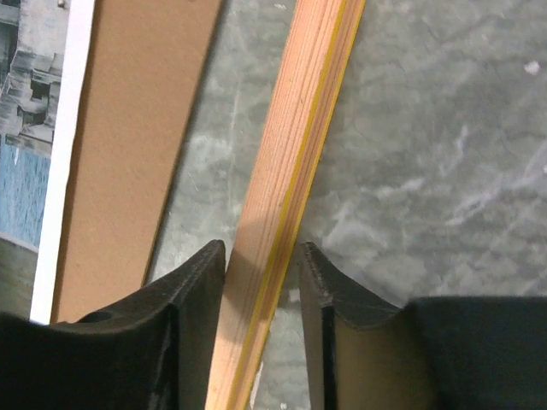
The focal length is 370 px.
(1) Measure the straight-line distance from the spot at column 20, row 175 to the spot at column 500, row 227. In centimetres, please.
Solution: That's roughly 21.6 centimetres.
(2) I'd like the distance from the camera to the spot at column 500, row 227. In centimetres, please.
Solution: Close to 13.6 centimetres.
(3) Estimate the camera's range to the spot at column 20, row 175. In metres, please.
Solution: It's about 0.183 metres away.
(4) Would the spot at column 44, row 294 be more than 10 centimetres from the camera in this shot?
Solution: yes
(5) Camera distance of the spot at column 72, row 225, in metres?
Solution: It's roughly 0.179 metres from the lens.
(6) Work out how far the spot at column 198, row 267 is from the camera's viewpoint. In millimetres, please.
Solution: Approximately 110 millimetres.
